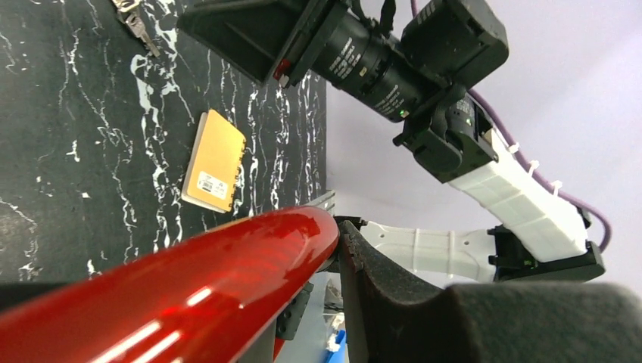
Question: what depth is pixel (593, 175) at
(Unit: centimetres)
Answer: 64

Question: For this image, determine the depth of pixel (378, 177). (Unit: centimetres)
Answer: 80

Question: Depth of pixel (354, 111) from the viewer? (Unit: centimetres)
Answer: 79

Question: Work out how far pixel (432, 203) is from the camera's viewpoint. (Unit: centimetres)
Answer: 76

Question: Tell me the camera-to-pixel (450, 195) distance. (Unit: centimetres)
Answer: 75

